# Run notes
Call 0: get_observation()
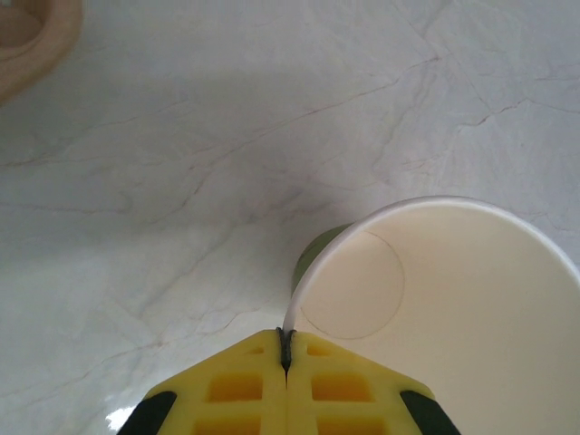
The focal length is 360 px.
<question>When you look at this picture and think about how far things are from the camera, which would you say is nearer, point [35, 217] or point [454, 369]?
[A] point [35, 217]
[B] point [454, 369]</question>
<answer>B</answer>
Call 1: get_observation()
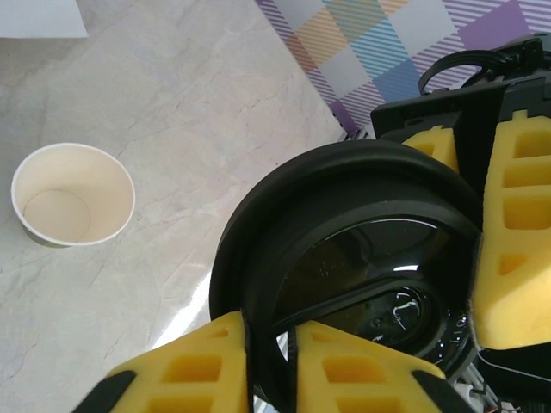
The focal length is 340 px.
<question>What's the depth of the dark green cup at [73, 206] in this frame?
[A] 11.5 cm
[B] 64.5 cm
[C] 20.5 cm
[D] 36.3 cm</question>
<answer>D</answer>
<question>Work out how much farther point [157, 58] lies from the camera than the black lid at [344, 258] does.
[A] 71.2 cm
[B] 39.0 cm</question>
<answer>B</answer>
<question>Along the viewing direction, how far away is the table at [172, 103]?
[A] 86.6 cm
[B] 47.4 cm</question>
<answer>B</answer>
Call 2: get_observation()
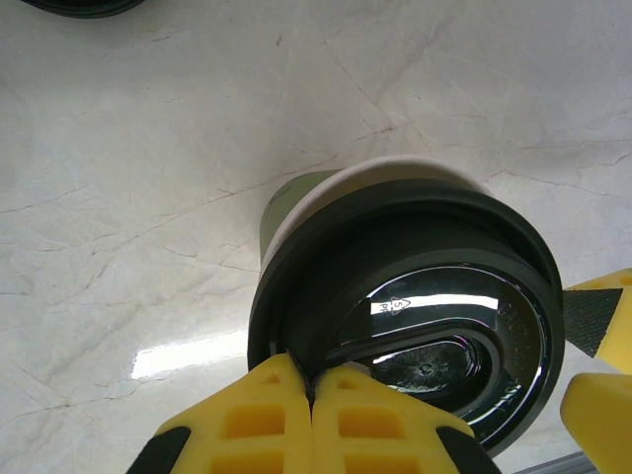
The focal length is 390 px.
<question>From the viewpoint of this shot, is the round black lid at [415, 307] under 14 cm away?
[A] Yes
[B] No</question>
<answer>A</answer>
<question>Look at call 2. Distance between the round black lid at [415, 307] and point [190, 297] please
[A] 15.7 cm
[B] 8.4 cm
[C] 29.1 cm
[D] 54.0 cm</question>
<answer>A</answer>
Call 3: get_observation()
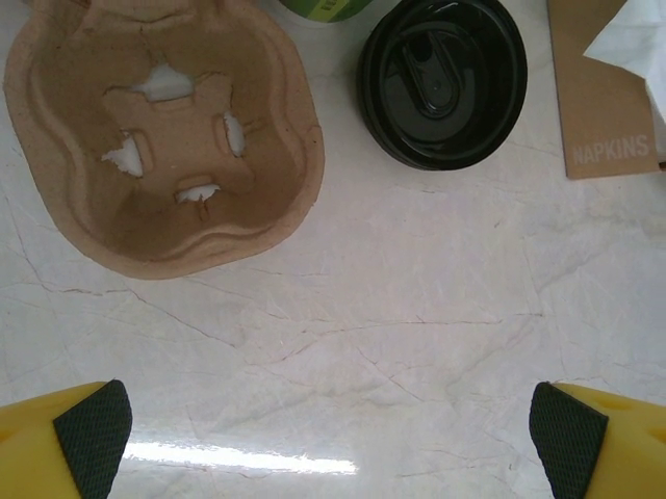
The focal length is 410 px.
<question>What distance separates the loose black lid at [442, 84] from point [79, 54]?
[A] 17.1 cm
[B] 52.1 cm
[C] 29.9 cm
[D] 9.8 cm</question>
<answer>A</answer>
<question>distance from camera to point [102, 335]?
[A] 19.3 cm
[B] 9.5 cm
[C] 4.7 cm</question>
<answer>A</answer>
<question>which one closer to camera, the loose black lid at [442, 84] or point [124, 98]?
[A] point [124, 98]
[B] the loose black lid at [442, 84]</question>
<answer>A</answer>
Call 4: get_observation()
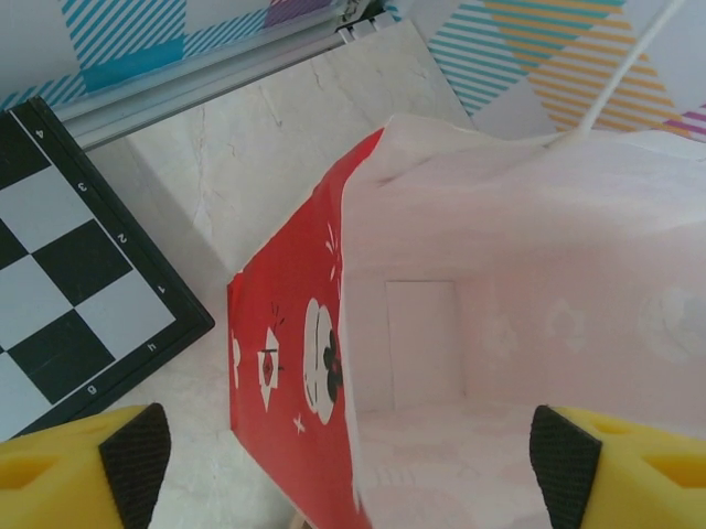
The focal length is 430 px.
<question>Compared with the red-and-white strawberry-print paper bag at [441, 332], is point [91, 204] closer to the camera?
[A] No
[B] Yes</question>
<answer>B</answer>
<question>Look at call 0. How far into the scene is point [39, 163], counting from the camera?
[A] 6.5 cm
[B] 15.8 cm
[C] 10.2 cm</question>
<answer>B</answer>
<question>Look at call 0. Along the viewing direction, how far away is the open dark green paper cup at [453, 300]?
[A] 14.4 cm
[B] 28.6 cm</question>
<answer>A</answer>
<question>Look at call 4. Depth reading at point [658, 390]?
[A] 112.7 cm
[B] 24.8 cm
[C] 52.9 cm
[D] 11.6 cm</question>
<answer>B</answer>
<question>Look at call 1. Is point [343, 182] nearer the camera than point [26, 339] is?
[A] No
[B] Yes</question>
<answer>B</answer>
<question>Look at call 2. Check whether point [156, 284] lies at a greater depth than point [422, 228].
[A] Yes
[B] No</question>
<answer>A</answer>
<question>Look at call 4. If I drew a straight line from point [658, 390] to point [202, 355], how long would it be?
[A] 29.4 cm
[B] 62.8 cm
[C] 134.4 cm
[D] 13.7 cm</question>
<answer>A</answer>
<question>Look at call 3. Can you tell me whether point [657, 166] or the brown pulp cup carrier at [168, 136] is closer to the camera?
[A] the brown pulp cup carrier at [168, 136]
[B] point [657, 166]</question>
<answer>A</answer>
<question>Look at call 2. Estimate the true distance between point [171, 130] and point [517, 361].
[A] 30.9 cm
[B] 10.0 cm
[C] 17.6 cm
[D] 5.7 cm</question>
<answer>C</answer>
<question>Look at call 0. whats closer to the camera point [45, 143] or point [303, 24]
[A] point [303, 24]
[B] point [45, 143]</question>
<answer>B</answer>
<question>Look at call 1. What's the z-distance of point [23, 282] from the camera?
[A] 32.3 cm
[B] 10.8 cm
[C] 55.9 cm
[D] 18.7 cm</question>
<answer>A</answer>
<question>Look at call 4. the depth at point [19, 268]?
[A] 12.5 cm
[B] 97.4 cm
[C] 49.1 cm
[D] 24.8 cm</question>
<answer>D</answer>
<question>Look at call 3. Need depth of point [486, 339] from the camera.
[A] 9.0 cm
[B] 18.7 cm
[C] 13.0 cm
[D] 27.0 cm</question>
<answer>D</answer>
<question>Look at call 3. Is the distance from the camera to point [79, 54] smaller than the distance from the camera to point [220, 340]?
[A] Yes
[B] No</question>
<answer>A</answer>
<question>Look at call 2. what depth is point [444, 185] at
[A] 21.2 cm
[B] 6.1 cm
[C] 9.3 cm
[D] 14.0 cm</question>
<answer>C</answer>
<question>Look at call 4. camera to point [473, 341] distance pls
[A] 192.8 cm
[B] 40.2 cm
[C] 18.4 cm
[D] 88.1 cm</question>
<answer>B</answer>
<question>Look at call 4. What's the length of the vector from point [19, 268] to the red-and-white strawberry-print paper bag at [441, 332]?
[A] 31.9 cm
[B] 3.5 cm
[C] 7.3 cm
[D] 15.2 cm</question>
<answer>A</answer>
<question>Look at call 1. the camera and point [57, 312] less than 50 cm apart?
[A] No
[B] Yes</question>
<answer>B</answer>
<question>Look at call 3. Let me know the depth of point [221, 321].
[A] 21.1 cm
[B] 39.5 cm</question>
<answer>A</answer>
